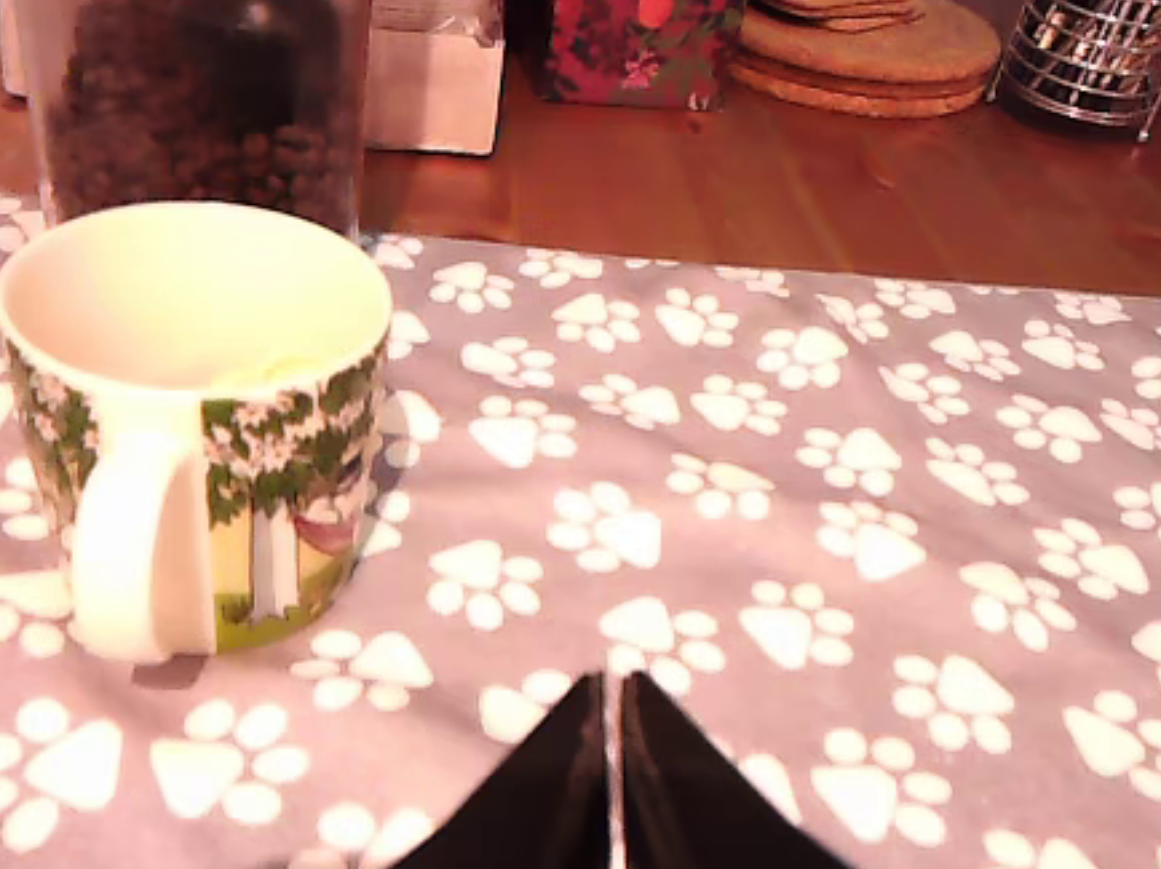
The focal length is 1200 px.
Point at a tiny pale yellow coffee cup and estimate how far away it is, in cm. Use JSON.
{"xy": [193, 340], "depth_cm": 30.9}
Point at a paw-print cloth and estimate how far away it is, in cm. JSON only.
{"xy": [1020, 578], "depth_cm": 34.3}
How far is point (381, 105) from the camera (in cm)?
51.2
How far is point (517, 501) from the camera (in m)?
0.339
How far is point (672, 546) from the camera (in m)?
0.333
